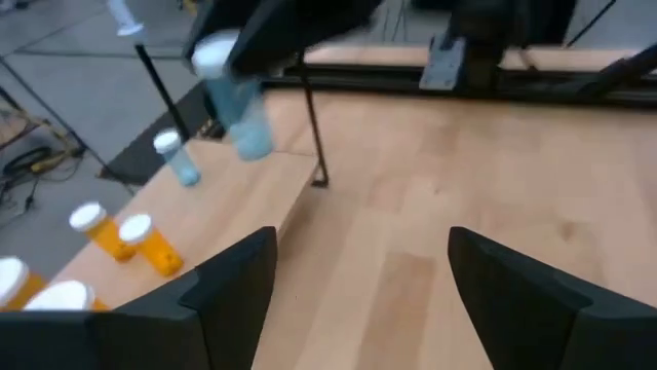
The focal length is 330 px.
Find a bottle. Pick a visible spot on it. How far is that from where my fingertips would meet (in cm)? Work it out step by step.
Where the fingertips would meet: pixel (361, 246), depth ≈ 11.0 cm
Bottle: pixel (167, 143), depth ≈ 34.5 cm
Forward = object depth - fingertip depth = 34.5 - 11.0 = 23.5 cm
Right of the fingertips ≈ -18.0 cm
Down from the fingertips ≈ -6.6 cm
Total distance = √(forward² + right² + down²) = √(23.5² + (-18.0)² + (-6.6)²) = 30.3 cm
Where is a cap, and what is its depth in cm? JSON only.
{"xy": [89, 214], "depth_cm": 28.5}
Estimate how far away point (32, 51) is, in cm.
365.1
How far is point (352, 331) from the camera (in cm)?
28.6
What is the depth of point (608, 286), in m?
0.28
